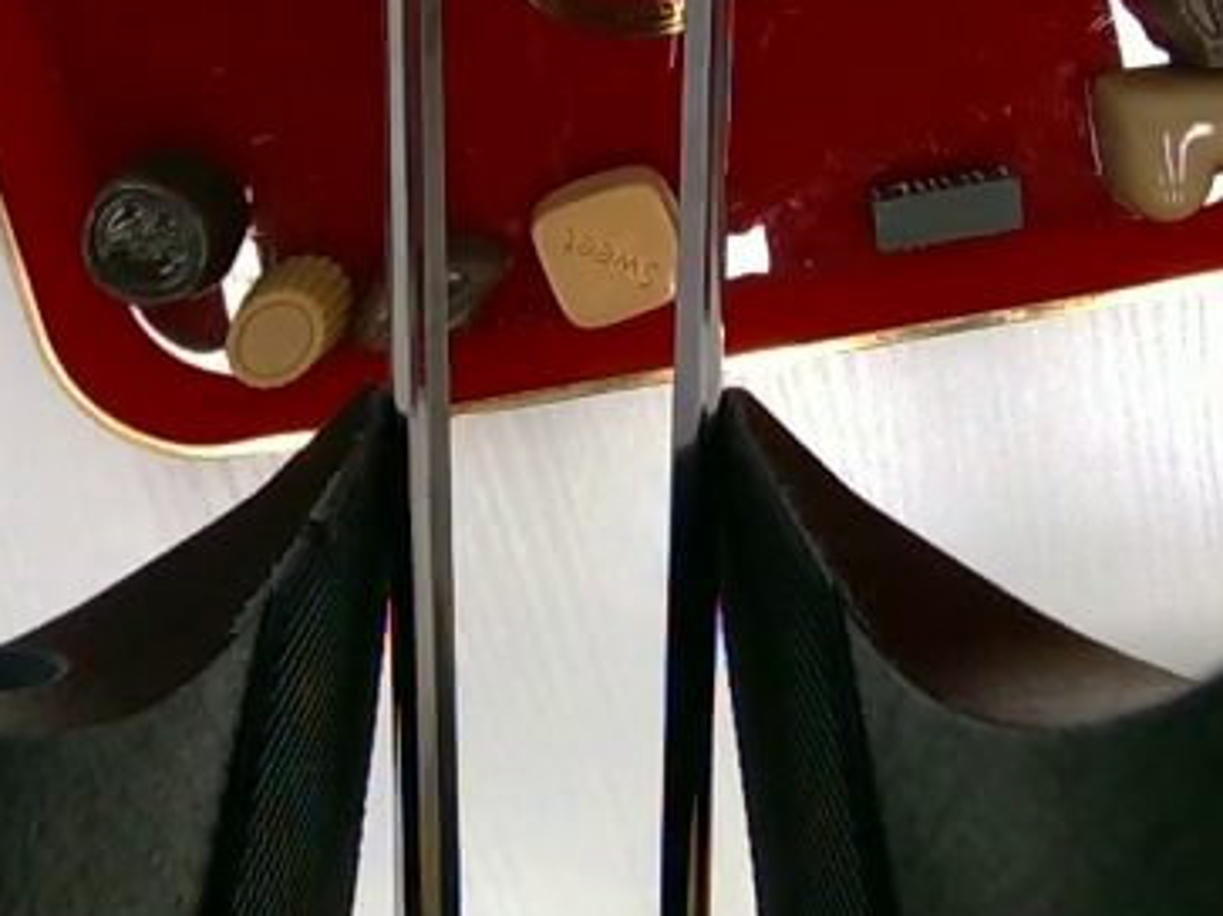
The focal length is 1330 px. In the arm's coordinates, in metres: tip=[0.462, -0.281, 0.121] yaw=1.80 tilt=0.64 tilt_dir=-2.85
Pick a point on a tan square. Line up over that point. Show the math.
Tan square: at (604, 230)
Spot straight below the gripper: (580, 250)
Error right in the image ≈ 0.005 m
Error up in the image ≈ 0.004 m
Image right, in the arm's axes = (cos(yaw), sin(yaw)) = (cos(1.80), sin(1.80)) = (-0.227, 0.974)
Image up, in the arm's axes = (-sin(yaw), cos(yaw)) = (-0.974, -0.227)
Move = error right * image right + error up * image up = 0.005 * (-0.227, 0.974) + 0.004 * (-0.974, -0.227) = (-0.005, 0.004) m
Goal = tip + move = (0.462, -0.281) + (-0.005, 0.004) = (0.457, -0.277) m
Distance to move = sqrt((-0.005)^2 + 0.004^2) = 0.006 m
Lined up before moving (within 0.02 m)? 0.006 < 0.02, so yes
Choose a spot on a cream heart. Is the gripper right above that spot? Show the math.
Cream heart: at (1174, 129)
Spot straight below the gripper: (580, 250)
Error right in the image ≈ 0.101 m
Error up in the image ≈ 0.024 m
Image right, in the arm's axes = (cos(yaw), sin(yaw)) = (cos(1.80), sin(1.80)) = (-0.227, 0.974)
Image up, in the arm's axes = (-sin(yaw), cos(yaw)) = (-0.974, -0.227)
Move = error right * image right + error up * image up = 0.101 * (-0.227, 0.974) + 0.024 * (-0.974, -0.227) = (-0.046, 0.093) m
Goal = tip + move = (0.462, -0.281) + (-0.046, 0.093) = (0.416, -0.188) m
Distance to move = sqrt((-0.046)^2 + 0.093^2) = 0.104 m
Lined up (within 0.02 m)? 0.104 >= 0.02, so no
